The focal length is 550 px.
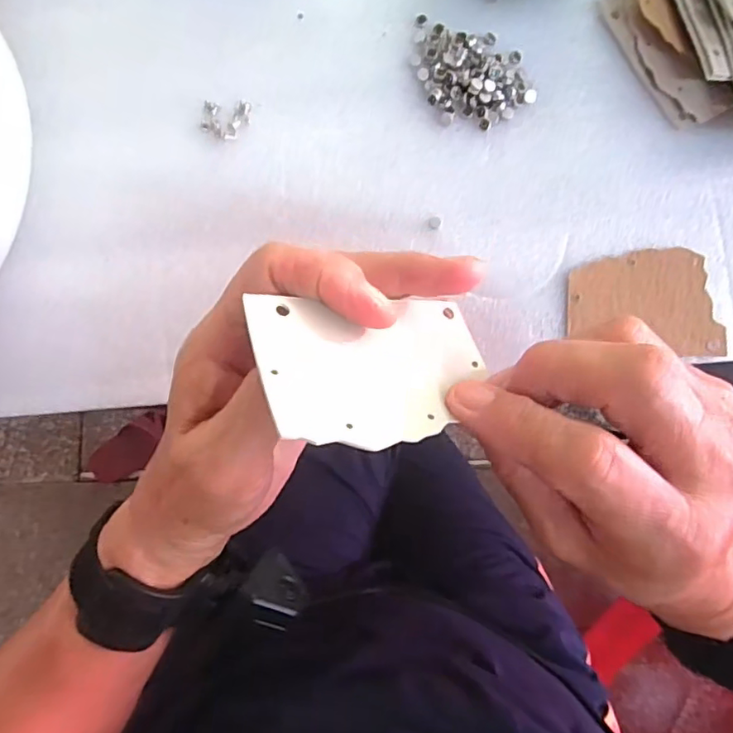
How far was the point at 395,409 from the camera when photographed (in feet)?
0.563

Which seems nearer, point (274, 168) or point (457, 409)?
point (457, 409)

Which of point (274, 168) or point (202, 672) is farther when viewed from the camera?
point (202, 672)

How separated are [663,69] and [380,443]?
271 millimetres

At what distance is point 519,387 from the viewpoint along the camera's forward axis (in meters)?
0.177

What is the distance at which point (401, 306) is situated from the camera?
199mm

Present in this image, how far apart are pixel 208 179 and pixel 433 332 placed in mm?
170

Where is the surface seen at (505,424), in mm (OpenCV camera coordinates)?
(42, 17, 166)

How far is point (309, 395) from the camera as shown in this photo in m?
0.162

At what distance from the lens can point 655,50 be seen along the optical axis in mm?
295

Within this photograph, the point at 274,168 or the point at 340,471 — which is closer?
the point at 274,168

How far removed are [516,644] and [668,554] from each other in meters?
0.273

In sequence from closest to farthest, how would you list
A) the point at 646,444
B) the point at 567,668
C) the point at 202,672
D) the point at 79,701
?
the point at 646,444, the point at 79,701, the point at 202,672, the point at 567,668

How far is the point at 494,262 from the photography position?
288 mm

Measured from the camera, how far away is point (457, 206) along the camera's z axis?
11.51 inches

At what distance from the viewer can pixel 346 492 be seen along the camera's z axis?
0.457m

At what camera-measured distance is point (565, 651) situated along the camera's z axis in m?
0.416

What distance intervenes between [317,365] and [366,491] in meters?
0.316

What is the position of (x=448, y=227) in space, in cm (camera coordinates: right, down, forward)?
(4.3, -7.3, 29.1)

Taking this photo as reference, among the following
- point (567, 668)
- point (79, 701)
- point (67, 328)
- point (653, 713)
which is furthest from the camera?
point (653, 713)

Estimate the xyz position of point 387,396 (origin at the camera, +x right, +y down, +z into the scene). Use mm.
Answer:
(7, 10, 174)

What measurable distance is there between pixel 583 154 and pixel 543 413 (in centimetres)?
19.4

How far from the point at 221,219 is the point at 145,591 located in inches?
7.22
